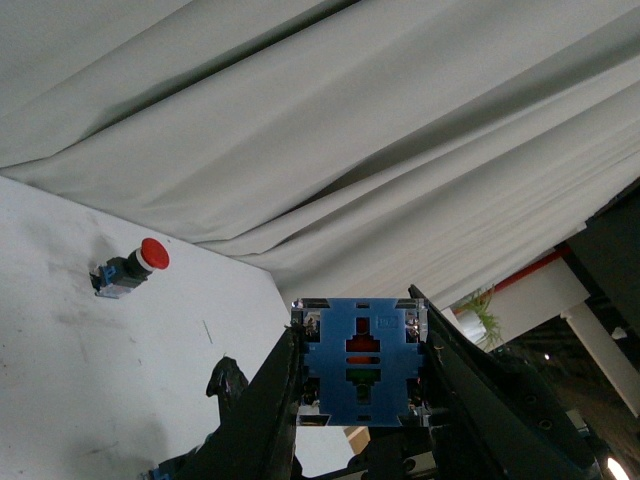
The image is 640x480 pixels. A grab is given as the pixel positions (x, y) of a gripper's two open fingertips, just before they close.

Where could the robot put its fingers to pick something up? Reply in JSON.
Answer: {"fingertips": [[130, 244], [141, 286]]}

